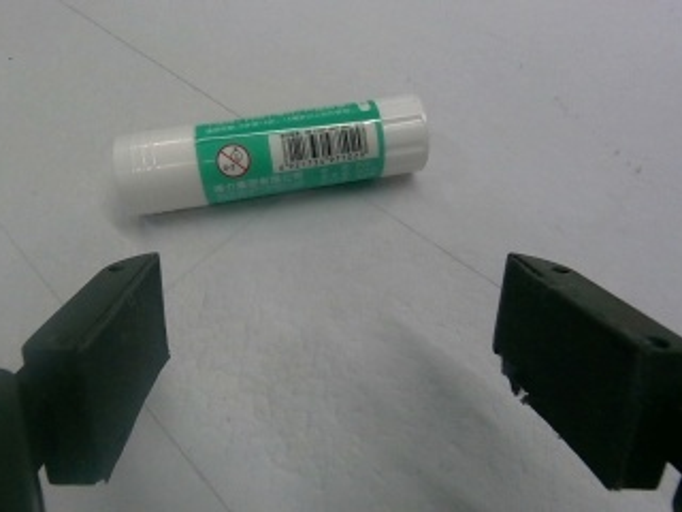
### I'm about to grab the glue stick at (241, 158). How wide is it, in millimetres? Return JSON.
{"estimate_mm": 23}

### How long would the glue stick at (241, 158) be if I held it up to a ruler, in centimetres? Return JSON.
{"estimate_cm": 9.6}

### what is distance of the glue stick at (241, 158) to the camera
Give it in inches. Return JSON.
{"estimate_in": 5.5}

